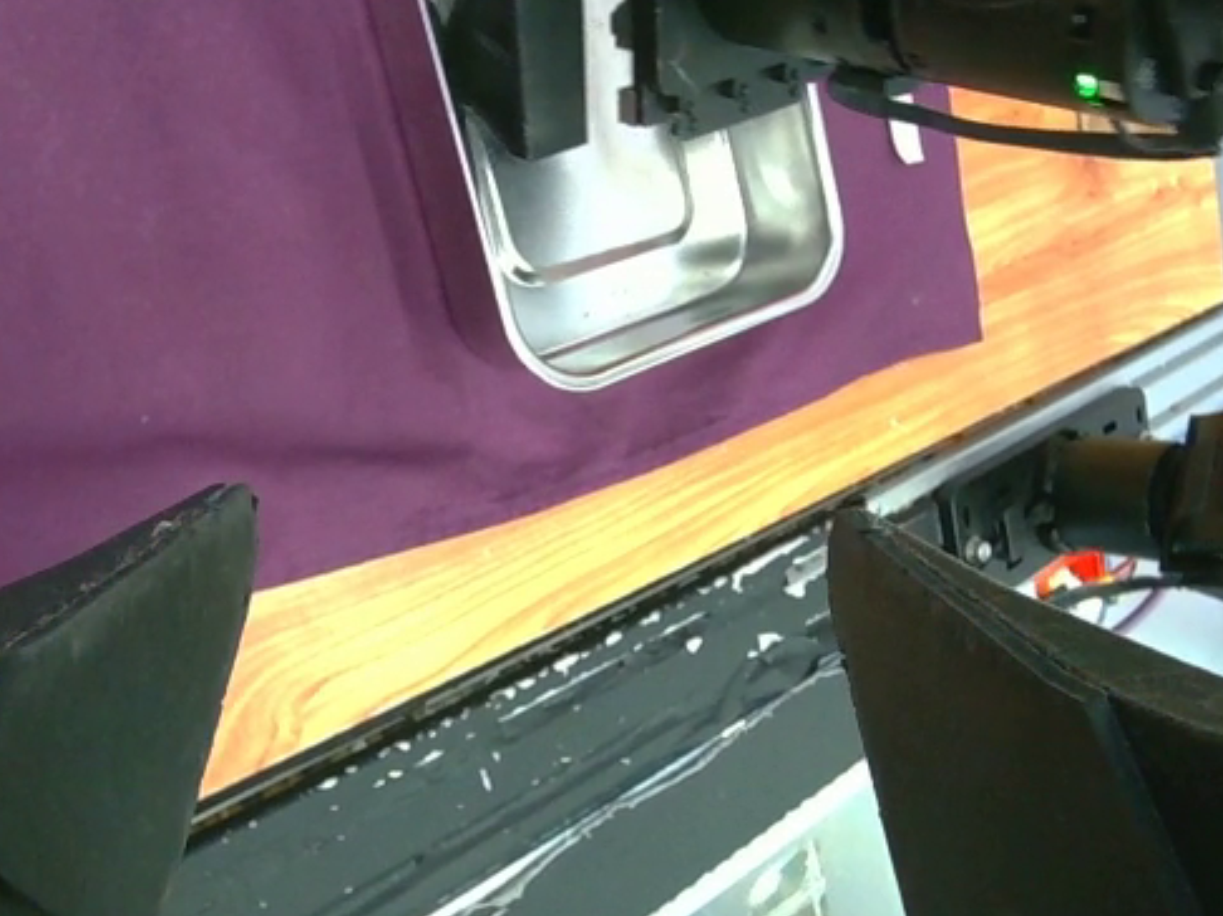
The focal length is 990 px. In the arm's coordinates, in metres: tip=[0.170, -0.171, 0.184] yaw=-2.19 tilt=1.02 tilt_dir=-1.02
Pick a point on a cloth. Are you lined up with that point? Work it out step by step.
Cloth: pixel (91, 220)
Going straight down, the gripper lands at: (232, 463)
Error right in the picture ≈ -0.041 m
Error up in the picture ≈ 0.066 m
Picture right, in the arm's axes = (cos(yaw), sin(yaw)) = (cos(-2.19), sin(-2.19)) = (-0.580, -0.814)
Picture up, in the arm's axes = (-sin(yaw), cos(yaw)) = (0.814, -0.580)
Move = error right × picture right + error up × picture up = -0.041 × (-0.580, -0.814) + 0.066 × (0.814, -0.580) = (0.078, -0.005) m
New position = tip + move = (0.170, -0.171) + (0.078, -0.005) = (0.248, -0.176) m
Length of the move = √(0.078² + (-0.005)²) = 0.078 m
Lined up (within 0.02 m)? 0.078 ≥ 0.02, so no
